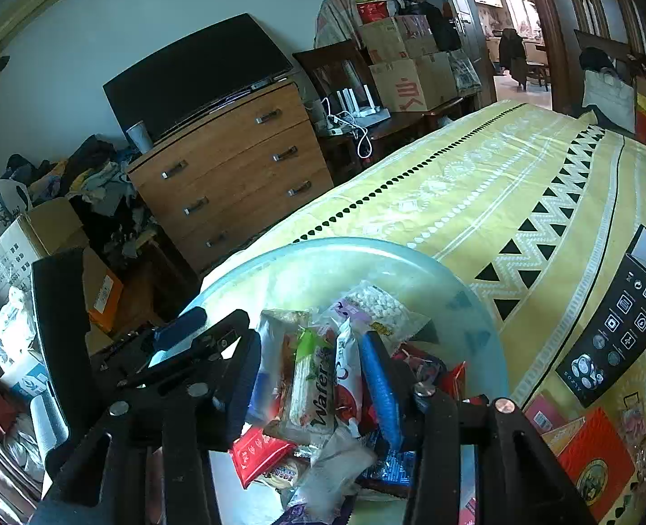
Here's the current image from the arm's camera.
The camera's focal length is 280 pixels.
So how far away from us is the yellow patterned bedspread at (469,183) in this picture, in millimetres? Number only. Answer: 528
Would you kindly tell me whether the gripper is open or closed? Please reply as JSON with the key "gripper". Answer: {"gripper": "open"}
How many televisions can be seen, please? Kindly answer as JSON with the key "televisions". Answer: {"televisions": 1}
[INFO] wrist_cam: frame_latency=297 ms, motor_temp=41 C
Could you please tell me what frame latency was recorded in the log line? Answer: The recorded frame latency was 297 ms.
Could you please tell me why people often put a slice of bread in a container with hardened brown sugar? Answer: The sugar absorbs moisture from the bread, which helps it become soft again.
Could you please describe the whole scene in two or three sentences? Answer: A black gripper reaches over a translucent bluish bowl holding an assortment of packaged items, next to a yellow patterned bedspread. Behind it are a wooden chest of drawers with a flat-screen TV on top, a white router with several antennas, and stacked cardboard boxes. A pile of clothes sits to the left, and an open doorway at the back leads to another room.
